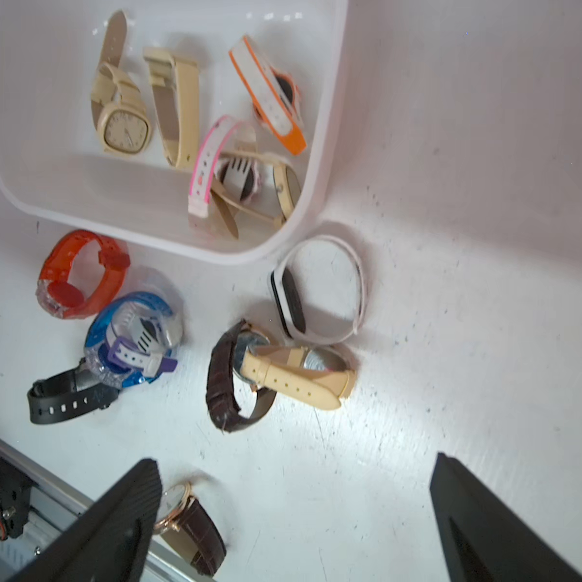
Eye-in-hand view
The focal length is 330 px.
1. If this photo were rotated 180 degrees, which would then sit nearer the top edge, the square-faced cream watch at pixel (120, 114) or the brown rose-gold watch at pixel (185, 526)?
The brown rose-gold watch
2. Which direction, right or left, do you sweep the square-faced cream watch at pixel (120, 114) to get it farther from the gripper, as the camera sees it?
Left
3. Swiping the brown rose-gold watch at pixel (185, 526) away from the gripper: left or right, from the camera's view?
Left
